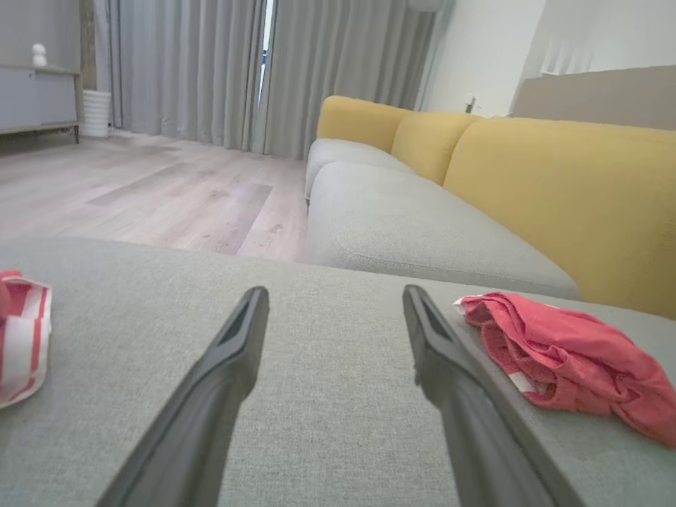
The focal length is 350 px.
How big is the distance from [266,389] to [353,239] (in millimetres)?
475

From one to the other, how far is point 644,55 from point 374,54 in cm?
241.7

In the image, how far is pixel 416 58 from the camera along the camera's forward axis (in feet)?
11.039

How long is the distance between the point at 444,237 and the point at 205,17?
11.347 ft

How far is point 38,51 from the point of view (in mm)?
2178

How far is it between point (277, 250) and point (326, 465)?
1.239 meters

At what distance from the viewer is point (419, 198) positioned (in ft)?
3.363

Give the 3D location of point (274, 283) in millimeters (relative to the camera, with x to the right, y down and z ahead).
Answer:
(-71, 34, 385)

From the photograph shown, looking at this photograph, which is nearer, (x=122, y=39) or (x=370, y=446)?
(x=370, y=446)

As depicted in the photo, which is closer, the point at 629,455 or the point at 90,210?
the point at 629,455

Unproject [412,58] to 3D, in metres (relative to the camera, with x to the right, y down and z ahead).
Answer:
(0.721, -1.871, 3.366)

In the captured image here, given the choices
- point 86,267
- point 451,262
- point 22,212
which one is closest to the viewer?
point 86,267

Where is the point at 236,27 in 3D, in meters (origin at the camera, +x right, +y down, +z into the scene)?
(-0.921, -2.047, 3.147)

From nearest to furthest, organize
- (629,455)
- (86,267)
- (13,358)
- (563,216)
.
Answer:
(13,358)
(629,455)
(86,267)
(563,216)

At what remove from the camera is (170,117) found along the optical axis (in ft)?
11.109

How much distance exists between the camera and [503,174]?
1.182 meters

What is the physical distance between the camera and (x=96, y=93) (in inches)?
101.93

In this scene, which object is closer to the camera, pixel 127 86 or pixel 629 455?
pixel 629 455

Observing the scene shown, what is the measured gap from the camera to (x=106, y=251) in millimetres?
397

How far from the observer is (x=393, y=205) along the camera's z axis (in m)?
0.897

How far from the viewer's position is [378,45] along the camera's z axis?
3.295 m

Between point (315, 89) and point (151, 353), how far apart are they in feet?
11.705

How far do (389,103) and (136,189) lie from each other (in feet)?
8.552
